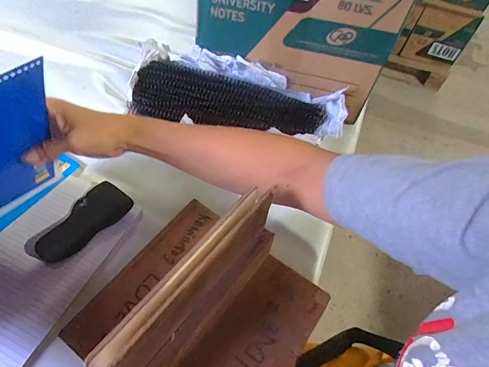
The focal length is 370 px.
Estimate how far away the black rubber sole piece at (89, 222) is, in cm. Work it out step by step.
Opposite edges: (38, 258), (121, 190)
Real size: about 13.1 cm
Apparent size = sqrt((121 - 38)^2 + (258 - 190)^2) = 107 px
Distance = focal length * real size / apparent size = 370 * 13.1 / 107 = 45.3 cm
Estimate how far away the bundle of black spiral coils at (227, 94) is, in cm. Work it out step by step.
Opposite edges: (133, 84), (324, 122)
Real size: about 29.1 cm
Apparent size = sqrt((324 - 133)^2 + (122 - 84)^2) = 195 px
Distance = focal length * real size / apparent size = 370 * 29.1 / 195 = 55.2 cm
